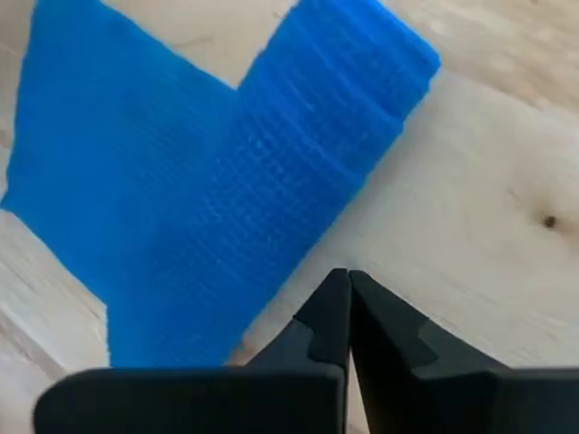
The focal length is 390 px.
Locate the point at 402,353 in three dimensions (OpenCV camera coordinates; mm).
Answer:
(18, 22, 61)

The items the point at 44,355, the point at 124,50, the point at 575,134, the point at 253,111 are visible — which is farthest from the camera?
the point at 44,355

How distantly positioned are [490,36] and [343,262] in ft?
0.219

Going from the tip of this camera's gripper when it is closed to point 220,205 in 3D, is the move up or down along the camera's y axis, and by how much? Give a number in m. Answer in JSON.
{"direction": "up", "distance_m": 0.023}

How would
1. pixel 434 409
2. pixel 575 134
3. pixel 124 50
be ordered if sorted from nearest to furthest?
1. pixel 434 409
2. pixel 575 134
3. pixel 124 50

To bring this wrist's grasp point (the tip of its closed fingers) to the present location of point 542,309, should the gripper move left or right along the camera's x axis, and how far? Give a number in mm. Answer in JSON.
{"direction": "right", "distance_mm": 43}

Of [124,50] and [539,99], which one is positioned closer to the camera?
[539,99]

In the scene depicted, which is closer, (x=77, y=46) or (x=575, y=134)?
(x=575, y=134)

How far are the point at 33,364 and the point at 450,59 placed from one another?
0.222m

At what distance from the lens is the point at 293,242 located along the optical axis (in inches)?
4.56

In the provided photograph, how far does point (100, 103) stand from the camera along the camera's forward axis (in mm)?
143

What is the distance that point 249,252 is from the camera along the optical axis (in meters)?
0.123

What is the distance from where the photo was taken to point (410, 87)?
93 mm

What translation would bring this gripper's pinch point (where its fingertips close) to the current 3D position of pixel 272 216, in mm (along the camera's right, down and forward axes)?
(-23, -19, 9)

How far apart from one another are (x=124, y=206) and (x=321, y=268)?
7.9cm

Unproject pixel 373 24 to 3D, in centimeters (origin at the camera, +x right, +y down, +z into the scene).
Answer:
(2.0, -4.7, 9.3)

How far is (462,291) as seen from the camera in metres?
0.097

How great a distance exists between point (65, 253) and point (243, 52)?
11.5cm

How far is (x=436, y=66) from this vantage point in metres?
0.090

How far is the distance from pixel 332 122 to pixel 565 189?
0.188ft

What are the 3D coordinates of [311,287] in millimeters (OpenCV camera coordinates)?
(7, 21, 117)

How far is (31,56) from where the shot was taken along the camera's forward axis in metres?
0.156

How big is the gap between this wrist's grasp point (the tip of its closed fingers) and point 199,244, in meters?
0.054

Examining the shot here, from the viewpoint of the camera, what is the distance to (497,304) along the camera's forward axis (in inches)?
3.68

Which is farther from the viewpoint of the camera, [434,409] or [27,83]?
[27,83]

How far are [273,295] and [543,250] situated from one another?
0.076m

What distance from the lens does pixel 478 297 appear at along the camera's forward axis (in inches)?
3.75
